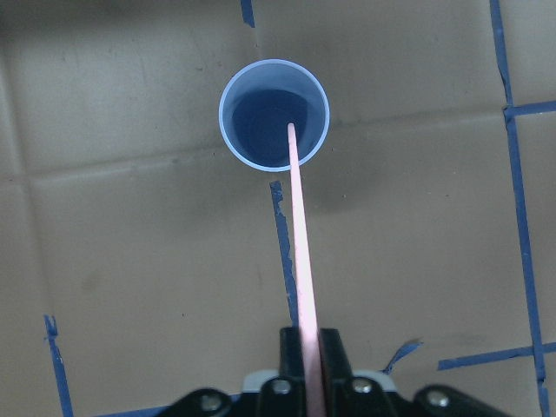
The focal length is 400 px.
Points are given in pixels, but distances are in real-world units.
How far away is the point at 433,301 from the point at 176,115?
313 millimetres

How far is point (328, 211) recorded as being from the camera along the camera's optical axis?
39.4cm

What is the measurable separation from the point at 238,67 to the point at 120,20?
0.120 meters

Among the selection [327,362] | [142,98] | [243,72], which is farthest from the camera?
[142,98]

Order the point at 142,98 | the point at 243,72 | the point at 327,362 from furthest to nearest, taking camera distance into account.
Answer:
the point at 142,98 > the point at 243,72 > the point at 327,362

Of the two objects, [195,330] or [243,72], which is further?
[195,330]

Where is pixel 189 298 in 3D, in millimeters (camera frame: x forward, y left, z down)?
(395, 92, 91)

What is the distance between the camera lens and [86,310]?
0.393 m

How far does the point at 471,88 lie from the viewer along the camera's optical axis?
1.286 ft

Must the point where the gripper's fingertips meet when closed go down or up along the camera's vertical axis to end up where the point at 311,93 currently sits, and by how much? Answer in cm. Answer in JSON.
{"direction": "up", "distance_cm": 14.5}

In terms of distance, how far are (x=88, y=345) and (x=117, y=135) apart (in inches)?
8.17

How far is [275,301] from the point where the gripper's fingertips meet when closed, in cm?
24.1

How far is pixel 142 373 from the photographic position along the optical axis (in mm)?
397

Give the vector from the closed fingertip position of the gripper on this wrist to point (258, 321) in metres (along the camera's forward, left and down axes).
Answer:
(0.238, 0.035, 0.055)

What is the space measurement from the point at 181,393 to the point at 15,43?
0.375 metres

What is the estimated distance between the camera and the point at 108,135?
385mm

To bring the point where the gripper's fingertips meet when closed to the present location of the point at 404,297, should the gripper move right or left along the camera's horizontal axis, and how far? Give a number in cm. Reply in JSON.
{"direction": "right", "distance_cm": 11.0}

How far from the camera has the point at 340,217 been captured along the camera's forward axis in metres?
0.395

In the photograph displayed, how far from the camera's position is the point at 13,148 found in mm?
383

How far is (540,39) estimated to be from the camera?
391 mm

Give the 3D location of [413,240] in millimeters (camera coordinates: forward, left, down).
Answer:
(398, -129, 34)

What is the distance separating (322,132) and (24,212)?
301 mm

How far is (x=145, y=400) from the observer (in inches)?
15.69

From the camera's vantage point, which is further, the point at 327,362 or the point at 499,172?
the point at 499,172

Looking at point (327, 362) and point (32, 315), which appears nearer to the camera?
point (327, 362)

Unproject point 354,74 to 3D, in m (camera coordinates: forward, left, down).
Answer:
(0.388, -0.069, -0.127)

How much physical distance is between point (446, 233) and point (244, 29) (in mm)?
280
